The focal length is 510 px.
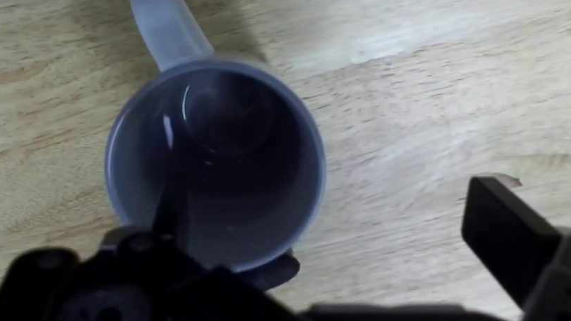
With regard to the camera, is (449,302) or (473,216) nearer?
(473,216)

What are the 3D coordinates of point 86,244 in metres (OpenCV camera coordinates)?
(-0.134, 0.057, 0.338)

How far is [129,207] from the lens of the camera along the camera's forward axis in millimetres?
199

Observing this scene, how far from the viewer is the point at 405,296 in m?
0.363

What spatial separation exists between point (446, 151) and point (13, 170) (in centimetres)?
27.6

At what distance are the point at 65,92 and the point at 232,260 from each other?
171 mm

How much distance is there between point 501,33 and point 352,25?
87 millimetres

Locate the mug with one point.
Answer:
(231, 179)

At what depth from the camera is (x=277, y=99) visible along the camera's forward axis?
0.302 meters

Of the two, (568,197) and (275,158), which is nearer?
(275,158)

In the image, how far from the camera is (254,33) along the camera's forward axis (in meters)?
0.302

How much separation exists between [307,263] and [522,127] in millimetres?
159

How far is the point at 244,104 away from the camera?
30.9cm

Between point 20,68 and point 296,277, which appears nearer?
point 20,68

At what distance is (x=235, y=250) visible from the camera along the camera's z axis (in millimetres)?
215

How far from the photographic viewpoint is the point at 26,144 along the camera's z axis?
1.031 feet

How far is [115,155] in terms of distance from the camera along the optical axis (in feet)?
0.621

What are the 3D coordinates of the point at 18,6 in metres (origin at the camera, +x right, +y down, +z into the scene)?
(-0.159, -0.092, 0.288)
